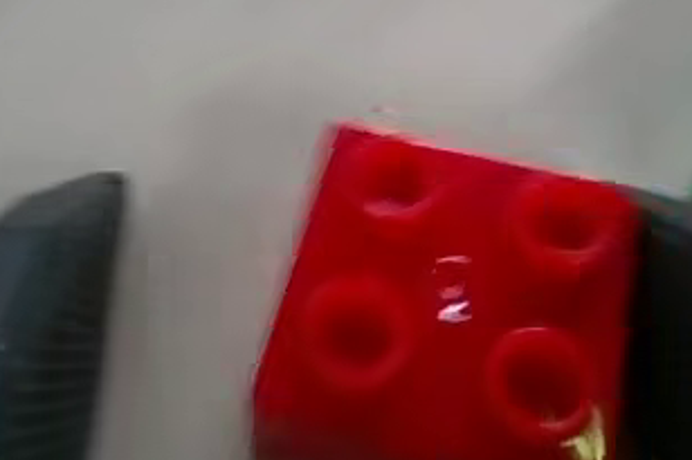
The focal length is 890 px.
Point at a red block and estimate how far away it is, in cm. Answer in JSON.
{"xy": [439, 373], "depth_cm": 8.2}
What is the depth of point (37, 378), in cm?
7.5
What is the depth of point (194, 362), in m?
0.098
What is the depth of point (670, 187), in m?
0.107
